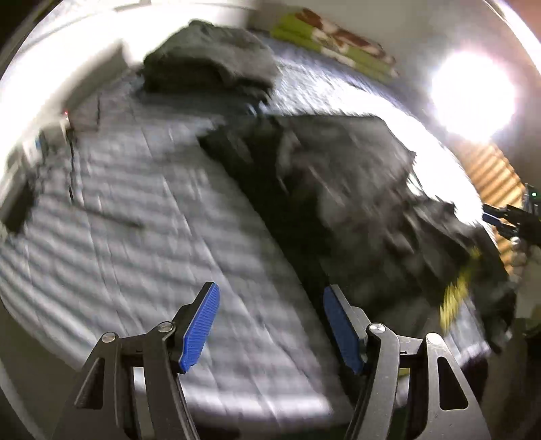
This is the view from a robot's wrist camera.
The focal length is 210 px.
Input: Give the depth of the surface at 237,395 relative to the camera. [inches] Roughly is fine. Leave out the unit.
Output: 5
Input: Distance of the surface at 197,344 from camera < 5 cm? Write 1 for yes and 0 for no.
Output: 0
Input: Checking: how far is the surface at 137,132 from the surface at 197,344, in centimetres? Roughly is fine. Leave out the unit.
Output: 30
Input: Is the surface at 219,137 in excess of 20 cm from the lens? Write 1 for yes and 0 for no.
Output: 1
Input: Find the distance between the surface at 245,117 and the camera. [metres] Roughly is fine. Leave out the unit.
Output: 0.28
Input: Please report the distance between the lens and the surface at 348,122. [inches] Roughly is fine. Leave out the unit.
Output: 15
